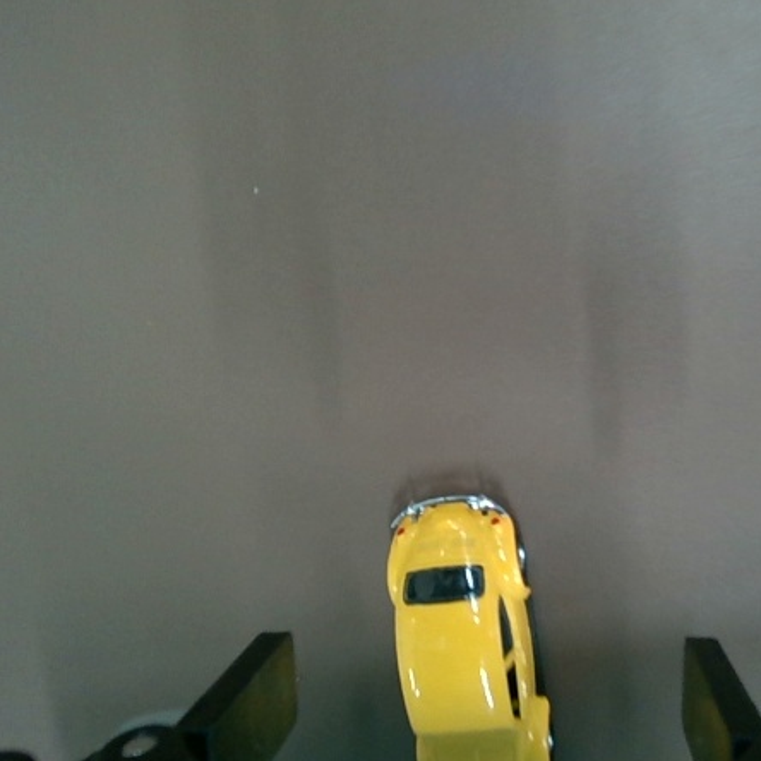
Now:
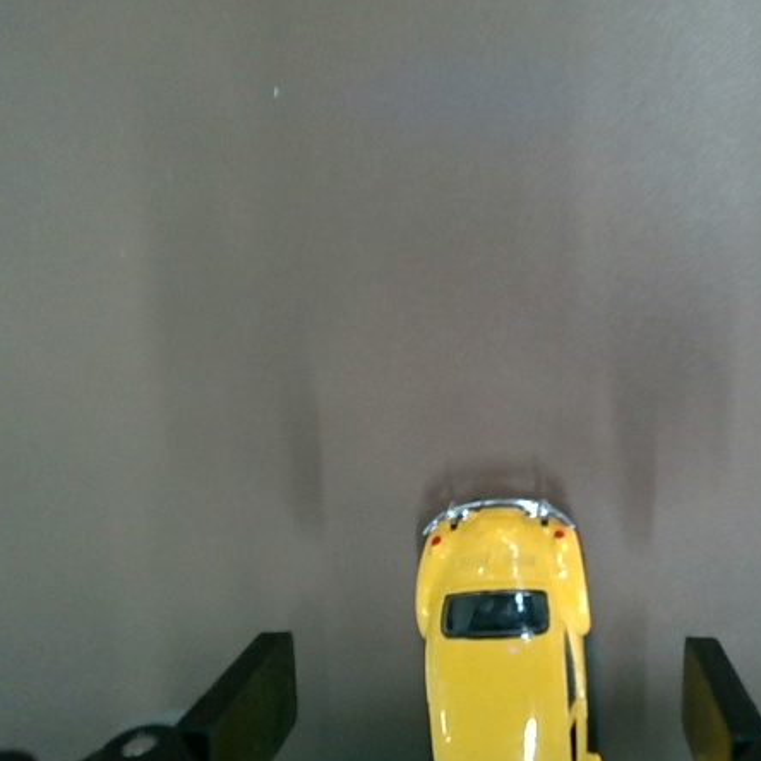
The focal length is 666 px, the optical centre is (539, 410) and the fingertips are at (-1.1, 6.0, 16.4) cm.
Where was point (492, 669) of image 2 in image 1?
[442, 627]
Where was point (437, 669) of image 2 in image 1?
[404, 632]
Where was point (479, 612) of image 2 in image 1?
[432, 584]
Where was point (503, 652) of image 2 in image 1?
[450, 613]
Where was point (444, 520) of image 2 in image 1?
[406, 515]
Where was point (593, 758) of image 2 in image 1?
[541, 700]
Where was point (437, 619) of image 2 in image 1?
[402, 591]
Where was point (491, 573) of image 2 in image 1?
[441, 553]
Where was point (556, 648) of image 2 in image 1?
[491, 609]
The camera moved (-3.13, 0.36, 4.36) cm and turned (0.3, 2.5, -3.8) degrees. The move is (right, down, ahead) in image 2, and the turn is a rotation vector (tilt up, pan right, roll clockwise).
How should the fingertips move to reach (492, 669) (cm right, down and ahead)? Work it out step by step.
In image 1: (442, 627)
Lens distortion: small
With the camera's turn undone = (442, 627) rotated by (-0.3, -2.5, 3.8) degrees = (397, 625)
Shift in x = 397 − 492 = -95 px
Pixels from centre = 397 − 539 = -142 px
Depth = (focal length × move right − pixels from centre × move ahead) / shift = (666 × (-3.13) − (-142) × 4.36) / (-95) = (-2084.58 − (-619.12)) / (-95) = -1465.46 / (-95) = 15.4 cm
Right of the camera = (x − centre x) × depth / focal length = (492 − 539) × 15.4 / 666 = -1.1 cm
Down from the camera = (y − centre y) × depth / focal length = (669 − 410) × 15.4 / 666 = 6.0 cm
From the fingertips = (right, down, depth) − fingertips = (-1.1, 6.0, 15.4) − (-1.1, 6.0, 16.4) = (0.0, 0.0, -1.0) cm
Between the fingers? yes
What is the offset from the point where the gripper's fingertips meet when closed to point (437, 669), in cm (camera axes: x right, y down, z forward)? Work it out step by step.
In image 1: (404, 632)
Lens distortion: small
With the camera's turn undone = (404, 632) rotated by (-0.3, -2.5, 3.8) degrees = (358, 628)
Shift in x = 358 − 437 = -79 px
Pixels from centre = 358 − 539 = -181 px
Depth = (focal length × move right − pixels from centre × move ahead) / shift = (666 × (-3.13) − (-181) × 4.36) / (-79) = (-2084.58 − (-789.16)) / (-79) = -1295.42 / (-79) = 16.4 cm
Right of the camera = (x − centre x) × depth / focal length = (437 − 539) × 16.4 / 666 = -2.5 cm
Down from the camera = (y − centre y) × depth / focal length = (669 − 410) × 16.4 / 666 = 6.4 cm
From the fingertips = (right, down, depth) − fingertips = (-2.5, 6.4, 16.4) − (-1.1, 6.0, 16.4) = (-1.4, 0.4, 0.0) cm
Between the fingers? yes
